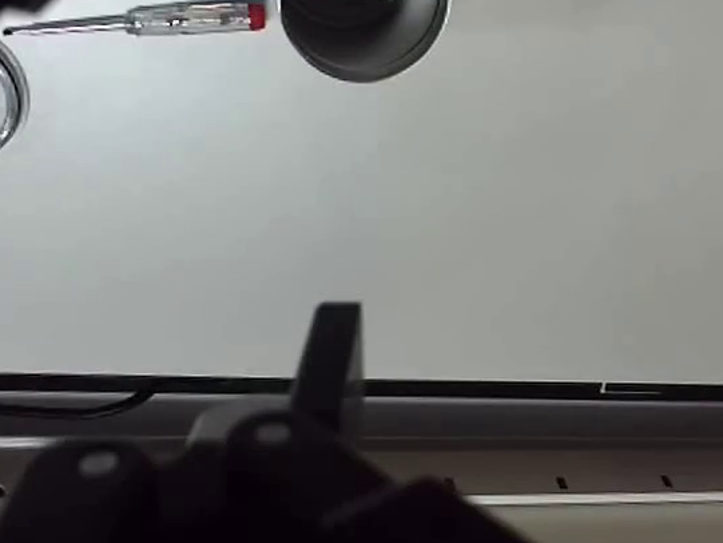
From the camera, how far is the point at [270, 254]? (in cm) Estimated at 63.8 cm.
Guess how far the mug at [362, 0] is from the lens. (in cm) 56.0 cm, roughly.
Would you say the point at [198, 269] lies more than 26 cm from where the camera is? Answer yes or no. yes
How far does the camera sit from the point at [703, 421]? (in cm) Approximately 78.0 cm.
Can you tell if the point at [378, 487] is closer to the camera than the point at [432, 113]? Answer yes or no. yes
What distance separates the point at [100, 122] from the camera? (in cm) Roughly 58.0 cm from the viewpoint.
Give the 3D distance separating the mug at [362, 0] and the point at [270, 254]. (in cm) approx 17.5 cm
